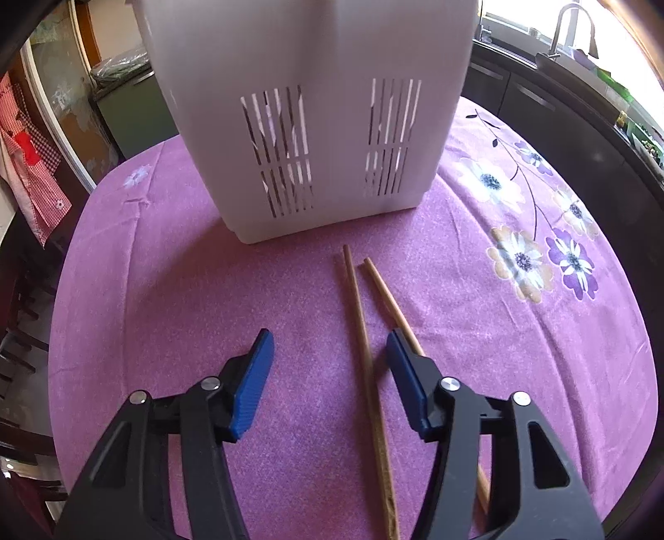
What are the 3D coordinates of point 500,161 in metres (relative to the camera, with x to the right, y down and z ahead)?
(0.182, -0.117, 0.207)

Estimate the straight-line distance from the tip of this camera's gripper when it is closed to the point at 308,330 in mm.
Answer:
12

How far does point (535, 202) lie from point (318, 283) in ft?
0.711

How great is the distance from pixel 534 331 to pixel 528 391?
0.129 ft

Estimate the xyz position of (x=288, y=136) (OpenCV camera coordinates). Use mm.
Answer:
(-18, -59, 99)

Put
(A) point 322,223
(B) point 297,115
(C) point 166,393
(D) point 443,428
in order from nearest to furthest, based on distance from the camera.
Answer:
(D) point 443,428
(B) point 297,115
(C) point 166,393
(A) point 322,223

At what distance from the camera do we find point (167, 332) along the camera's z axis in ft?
0.429

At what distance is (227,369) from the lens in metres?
0.088

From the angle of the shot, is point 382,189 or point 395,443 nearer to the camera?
point 395,443

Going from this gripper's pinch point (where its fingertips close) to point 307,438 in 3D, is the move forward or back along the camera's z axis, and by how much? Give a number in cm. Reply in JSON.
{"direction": "back", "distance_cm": 2.7}

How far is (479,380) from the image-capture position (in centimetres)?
11.1

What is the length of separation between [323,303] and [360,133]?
89 mm

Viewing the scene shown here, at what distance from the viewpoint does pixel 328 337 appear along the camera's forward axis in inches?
5.07

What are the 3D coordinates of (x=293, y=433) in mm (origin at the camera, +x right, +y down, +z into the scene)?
(-17, 77, 105)

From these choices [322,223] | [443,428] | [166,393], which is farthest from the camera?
[322,223]

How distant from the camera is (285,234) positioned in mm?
159

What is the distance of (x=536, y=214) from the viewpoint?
0.556 ft

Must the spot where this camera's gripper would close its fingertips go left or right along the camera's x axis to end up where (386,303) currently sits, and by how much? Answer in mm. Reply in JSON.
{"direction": "right", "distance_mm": 31}

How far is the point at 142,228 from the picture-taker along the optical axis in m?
0.176

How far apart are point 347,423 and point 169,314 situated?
12.2 centimetres

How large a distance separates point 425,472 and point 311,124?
17.0cm

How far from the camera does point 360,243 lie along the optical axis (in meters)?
0.157

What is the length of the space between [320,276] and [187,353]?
0.298 ft

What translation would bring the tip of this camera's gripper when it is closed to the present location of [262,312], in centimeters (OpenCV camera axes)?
(-3.7, -1.2, 0.6)

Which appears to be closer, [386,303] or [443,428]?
[443,428]

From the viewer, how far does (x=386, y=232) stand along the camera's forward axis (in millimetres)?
161

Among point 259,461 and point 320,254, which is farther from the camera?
point 320,254
